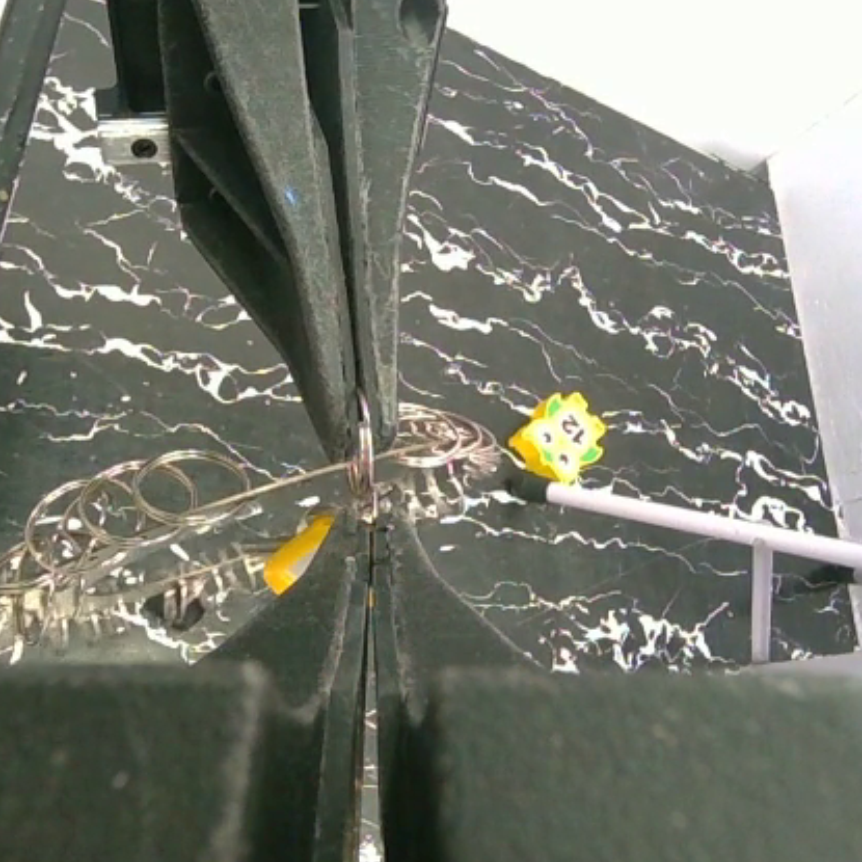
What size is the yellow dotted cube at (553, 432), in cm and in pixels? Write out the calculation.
Real size ≈ 5.4 cm
Edges: (533, 412), (588, 466)
Size in pixels = √((588 - 533)² + (466 - 412)²) = 77 px
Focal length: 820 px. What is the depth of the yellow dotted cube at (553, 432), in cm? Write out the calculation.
Distance from the camera = focal length × real size / size in pixels = 820 × 5.4 / 77 = 57.5 cm
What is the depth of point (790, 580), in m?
0.667
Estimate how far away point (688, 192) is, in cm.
79.0
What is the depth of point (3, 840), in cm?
2.9
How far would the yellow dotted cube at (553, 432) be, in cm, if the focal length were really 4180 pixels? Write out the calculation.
Distance from the camera = focal length × real size / size in pixels = 4180 × 5.4 / 77 = 293.1 cm
